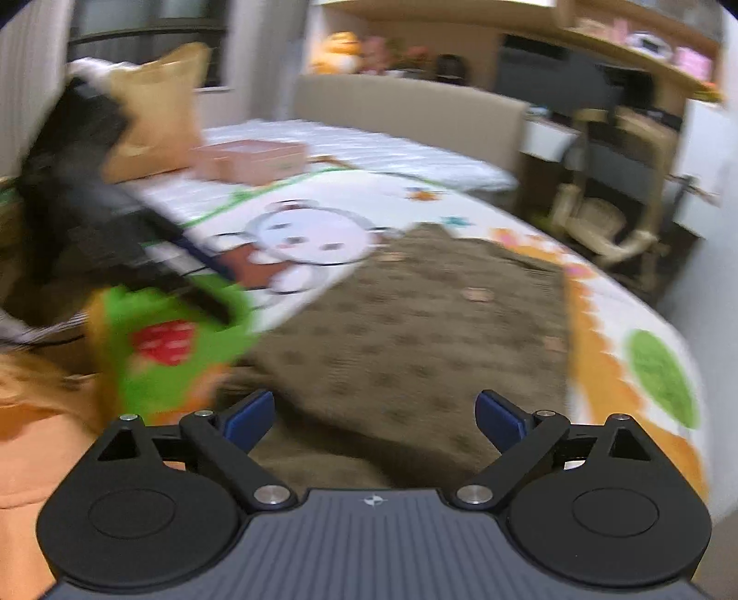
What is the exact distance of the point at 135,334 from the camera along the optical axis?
24.4 cm

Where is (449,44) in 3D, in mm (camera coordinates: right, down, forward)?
(477, -1701, 1647)

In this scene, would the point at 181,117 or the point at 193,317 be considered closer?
the point at 193,317

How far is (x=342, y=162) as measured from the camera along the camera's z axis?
84.9cm

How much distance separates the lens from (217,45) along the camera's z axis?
74.38 inches

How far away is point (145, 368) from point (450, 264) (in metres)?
0.276

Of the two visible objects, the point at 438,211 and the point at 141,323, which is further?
the point at 438,211

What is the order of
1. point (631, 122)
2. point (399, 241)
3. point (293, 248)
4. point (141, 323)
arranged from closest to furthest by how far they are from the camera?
1. point (141, 323)
2. point (399, 241)
3. point (293, 248)
4. point (631, 122)

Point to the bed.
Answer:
(415, 152)

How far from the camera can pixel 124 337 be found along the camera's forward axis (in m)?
0.238

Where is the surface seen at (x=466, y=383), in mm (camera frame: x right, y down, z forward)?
(55, 41, 201)

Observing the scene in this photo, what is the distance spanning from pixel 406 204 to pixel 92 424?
0.553 meters

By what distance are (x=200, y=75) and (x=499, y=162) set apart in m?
1.230

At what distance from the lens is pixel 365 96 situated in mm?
1611

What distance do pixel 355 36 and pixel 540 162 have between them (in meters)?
1.645

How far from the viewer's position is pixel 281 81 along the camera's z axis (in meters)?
2.351

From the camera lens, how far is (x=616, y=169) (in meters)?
1.051

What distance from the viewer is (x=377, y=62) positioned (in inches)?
74.71

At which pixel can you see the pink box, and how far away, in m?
[251, 159], 0.585 m
